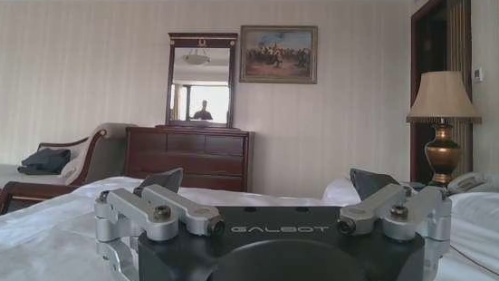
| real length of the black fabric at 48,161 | 0.4 metres |
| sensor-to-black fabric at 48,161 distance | 3.3 metres |
